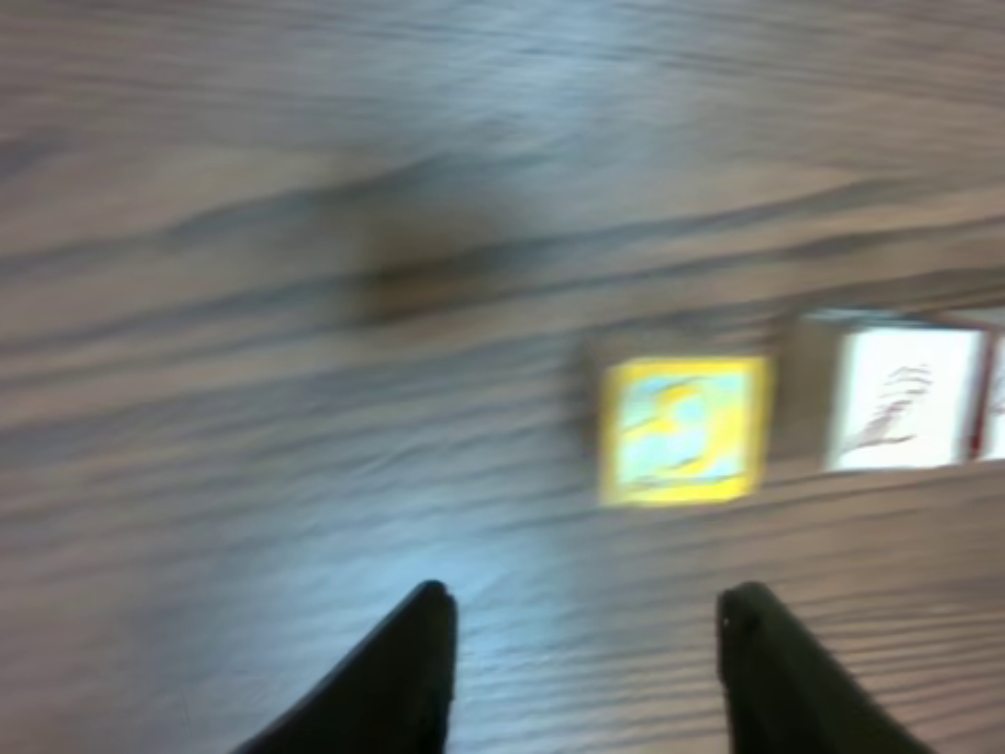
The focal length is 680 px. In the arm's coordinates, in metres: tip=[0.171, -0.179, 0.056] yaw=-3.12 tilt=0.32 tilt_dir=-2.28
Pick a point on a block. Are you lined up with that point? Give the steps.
Block: pixel (882, 367)
Going straight down, the gripper lands at: (518, 460)
Error right in the picture ≈ 0.072 m
Error up in the picture ≈ 0.026 m
Picture right, in the arm's axes = (cos(yaw), sin(yaw)) = (cos(-3.12), sin(-3.12)) = (-1.000, -0.022)
Picture up, in the arm's axes = (-sin(yaw), cos(yaw)) = (0.022, -1.000)
Move = error right × picture right + error up × picture up = 0.072 × (-1.000, -0.022) + 0.026 × (0.022, -1.000) = (-0.071, -0.028) m
New position = tip + move = (0.171, -0.179) + (-0.071, -0.028) = (0.100, -0.207) m
Length of the move = √((-0.071)² + (-0.028)²) = 0.076 m
Lined up (within 0.02 m)? 0.076 ≥ 0.02, so no
